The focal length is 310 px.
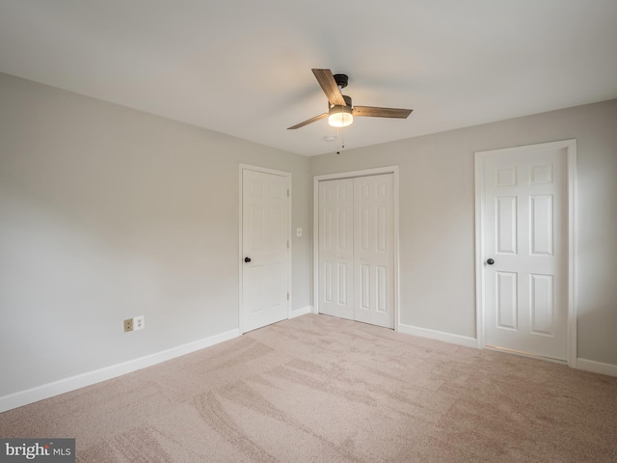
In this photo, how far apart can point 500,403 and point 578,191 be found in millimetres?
1960

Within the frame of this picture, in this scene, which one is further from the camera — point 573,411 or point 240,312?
point 240,312

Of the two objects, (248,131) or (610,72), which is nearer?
(610,72)

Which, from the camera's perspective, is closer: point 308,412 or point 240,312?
point 308,412

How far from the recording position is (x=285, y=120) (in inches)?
120

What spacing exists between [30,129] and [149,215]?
3.38ft

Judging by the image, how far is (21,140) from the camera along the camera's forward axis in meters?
2.21

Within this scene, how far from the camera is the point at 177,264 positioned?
3096 millimetres

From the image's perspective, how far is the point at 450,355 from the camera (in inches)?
121

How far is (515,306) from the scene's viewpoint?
3.09 metres

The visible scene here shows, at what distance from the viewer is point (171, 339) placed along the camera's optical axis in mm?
3047

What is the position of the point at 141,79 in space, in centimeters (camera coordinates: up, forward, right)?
(111, 224, -122)

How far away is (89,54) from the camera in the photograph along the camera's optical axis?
1919 millimetres

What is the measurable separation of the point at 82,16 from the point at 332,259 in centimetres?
360

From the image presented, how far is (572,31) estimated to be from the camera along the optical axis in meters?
1.69

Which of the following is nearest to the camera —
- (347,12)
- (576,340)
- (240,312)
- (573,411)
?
(347,12)

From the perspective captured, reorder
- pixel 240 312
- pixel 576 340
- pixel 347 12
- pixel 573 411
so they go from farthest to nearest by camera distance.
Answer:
pixel 240 312 → pixel 576 340 → pixel 573 411 → pixel 347 12

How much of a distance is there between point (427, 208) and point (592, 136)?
59.8 inches

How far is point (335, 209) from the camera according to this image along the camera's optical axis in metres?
4.42

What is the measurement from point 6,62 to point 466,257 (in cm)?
412

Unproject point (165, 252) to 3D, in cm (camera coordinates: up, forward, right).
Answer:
(-20, 300, -140)

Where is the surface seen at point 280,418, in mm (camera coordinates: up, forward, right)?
(-1258, 2074, -192)

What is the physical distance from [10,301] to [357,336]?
314cm
